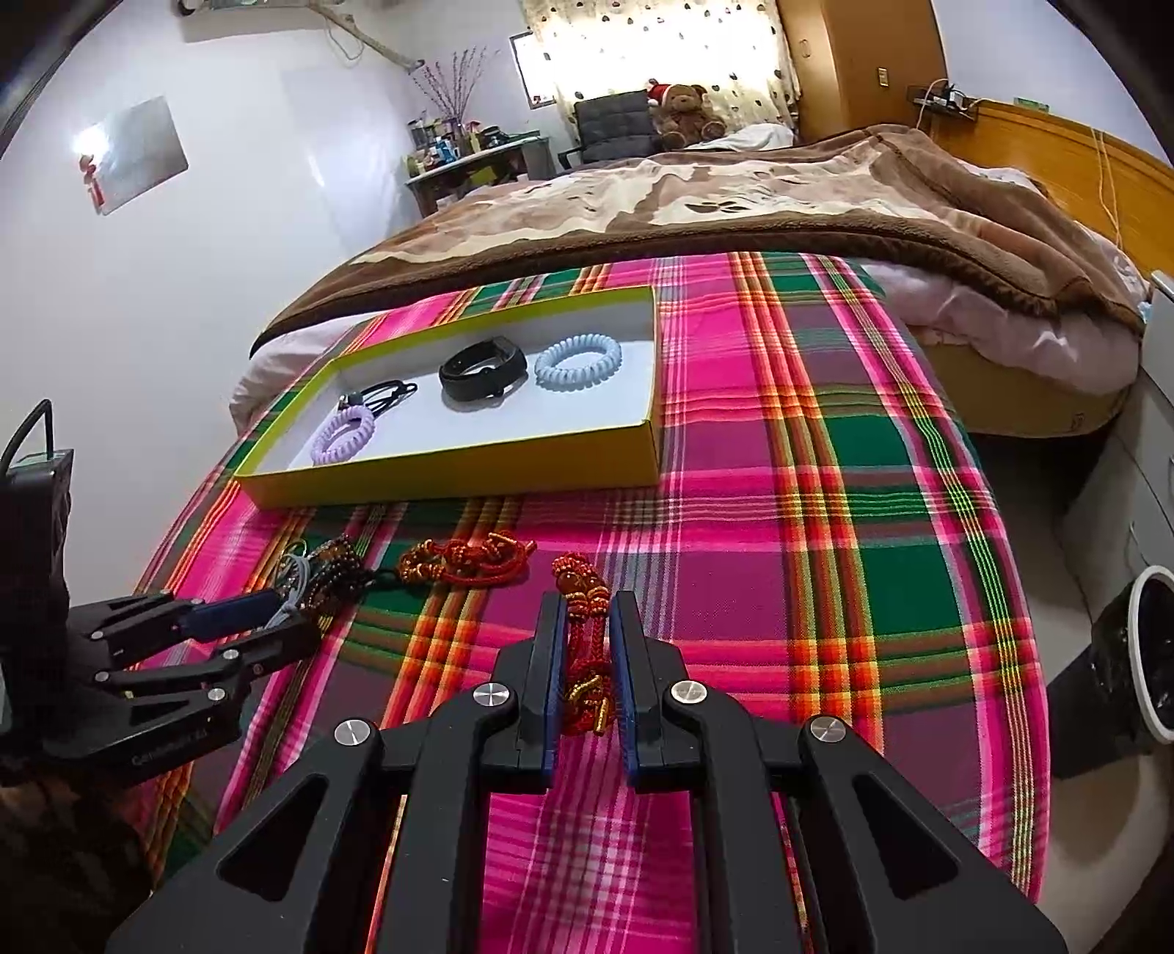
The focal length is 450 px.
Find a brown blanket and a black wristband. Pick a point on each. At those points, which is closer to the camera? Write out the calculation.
Brown blanket: at (878, 190), depth ≈ 77.1 cm
Black wristband: at (486, 382), depth ≈ 26.3 cm
Compare the depths: 26.3 < 77.1
Closer: black wristband
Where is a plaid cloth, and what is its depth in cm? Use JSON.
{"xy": [821, 555], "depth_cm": 14.9}
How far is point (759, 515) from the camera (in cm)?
16.8
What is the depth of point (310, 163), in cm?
131.1
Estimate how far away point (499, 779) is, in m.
0.064
